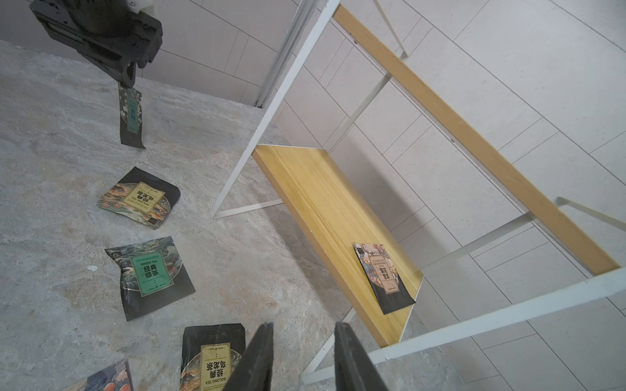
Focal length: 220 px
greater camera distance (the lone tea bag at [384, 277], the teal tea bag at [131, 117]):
the teal tea bag
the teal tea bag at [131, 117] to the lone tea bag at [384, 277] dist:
45.8 cm
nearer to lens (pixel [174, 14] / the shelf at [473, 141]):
the shelf at [473, 141]
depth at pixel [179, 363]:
25.1 cm
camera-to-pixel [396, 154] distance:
60.5 cm
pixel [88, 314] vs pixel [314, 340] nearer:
pixel [88, 314]
